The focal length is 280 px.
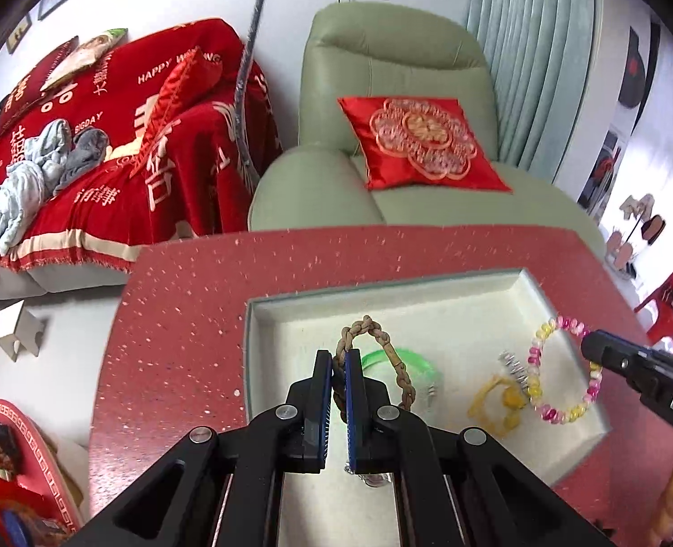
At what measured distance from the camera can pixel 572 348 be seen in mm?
193

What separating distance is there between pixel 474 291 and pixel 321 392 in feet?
0.786

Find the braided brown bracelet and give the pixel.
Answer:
[384,342]

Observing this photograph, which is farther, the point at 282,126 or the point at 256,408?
the point at 282,126

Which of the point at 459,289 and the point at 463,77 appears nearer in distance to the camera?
the point at 459,289

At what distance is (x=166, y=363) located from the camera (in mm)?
205

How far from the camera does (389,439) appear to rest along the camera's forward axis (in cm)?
6.6

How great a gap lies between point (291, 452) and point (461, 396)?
18.5cm

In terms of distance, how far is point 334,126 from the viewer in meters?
0.810

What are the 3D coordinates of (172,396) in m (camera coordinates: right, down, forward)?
(-0.137, 0.101, 0.186)

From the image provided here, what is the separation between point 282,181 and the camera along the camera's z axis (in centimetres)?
53.5

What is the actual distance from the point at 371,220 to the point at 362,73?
63.4cm

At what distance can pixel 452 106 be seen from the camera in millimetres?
741

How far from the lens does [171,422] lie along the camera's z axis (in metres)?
0.170

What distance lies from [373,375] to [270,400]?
0.273 feet

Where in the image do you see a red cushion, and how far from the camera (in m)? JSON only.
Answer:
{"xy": [422, 145], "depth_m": 0.634}

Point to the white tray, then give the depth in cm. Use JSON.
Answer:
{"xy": [382, 294], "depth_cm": 24.0}

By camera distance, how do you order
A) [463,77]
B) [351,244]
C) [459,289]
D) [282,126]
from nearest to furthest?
[459,289], [351,244], [463,77], [282,126]

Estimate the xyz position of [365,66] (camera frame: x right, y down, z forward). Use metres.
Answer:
(0.095, -0.711, 0.754)

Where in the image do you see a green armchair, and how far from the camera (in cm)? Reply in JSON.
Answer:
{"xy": [404, 56], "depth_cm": 74.5}

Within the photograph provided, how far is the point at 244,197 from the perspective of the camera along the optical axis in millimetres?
604
